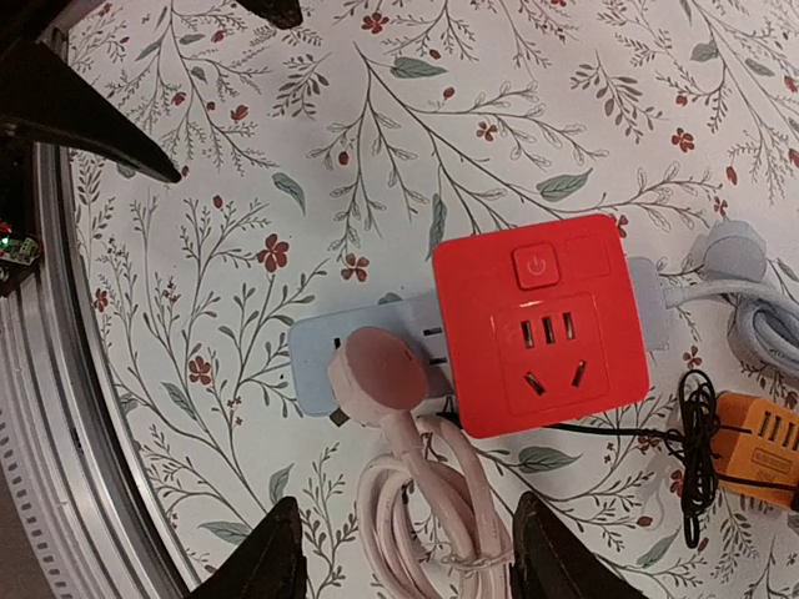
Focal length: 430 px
<question>If columns are counted from the image's right edge, is the red cube socket's column number minus the orange power strip's negative or positive?</question>
<answer>positive</answer>
<question>In this photo, which edge of the orange power strip faces toward the red cube socket: right or left?</question>
<answer>left</answer>
